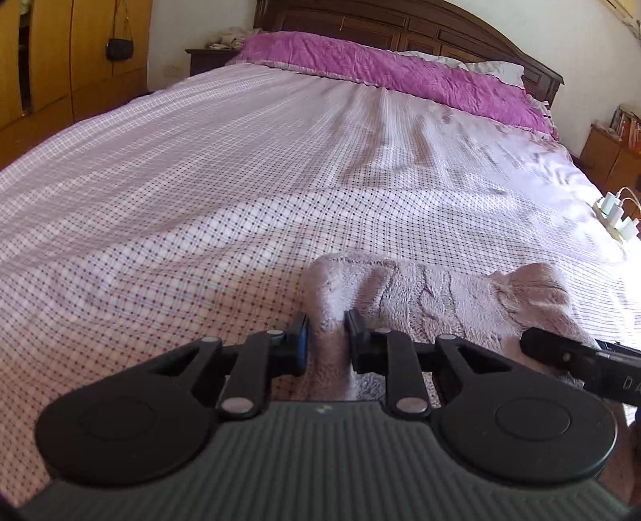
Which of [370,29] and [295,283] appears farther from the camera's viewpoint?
[370,29]

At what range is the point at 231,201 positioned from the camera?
27.5 cm

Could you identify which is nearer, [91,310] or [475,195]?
[91,310]

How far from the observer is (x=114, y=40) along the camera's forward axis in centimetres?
125.5

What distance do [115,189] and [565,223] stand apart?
69.5 cm

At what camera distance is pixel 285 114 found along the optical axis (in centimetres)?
57.0

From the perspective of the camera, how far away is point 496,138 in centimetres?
88.6

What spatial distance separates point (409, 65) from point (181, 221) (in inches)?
52.38

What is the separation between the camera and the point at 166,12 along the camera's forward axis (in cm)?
148.5

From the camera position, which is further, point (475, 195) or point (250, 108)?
point (250, 108)

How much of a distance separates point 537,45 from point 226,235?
2316 mm

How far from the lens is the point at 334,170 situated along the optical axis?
1.221 feet

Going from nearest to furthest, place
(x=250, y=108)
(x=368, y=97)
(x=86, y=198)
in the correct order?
(x=86, y=198) → (x=250, y=108) → (x=368, y=97)

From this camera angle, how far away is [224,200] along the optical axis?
272 millimetres

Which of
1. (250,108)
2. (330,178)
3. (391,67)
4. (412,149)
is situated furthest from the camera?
(391,67)

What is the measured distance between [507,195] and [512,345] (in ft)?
1.163

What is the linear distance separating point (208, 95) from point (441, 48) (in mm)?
1577

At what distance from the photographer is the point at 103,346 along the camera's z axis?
0.446ft

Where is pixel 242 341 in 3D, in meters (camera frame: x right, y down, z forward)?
(-0.047, 0.055, 0.162)

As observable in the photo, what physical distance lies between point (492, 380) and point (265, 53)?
1377 mm

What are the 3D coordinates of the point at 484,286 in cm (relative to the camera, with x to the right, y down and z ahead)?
(11.1, 2.8, 18.5)

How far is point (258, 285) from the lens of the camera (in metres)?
0.198

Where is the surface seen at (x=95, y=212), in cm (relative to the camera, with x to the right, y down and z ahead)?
(-21.5, -3.2, 21.9)
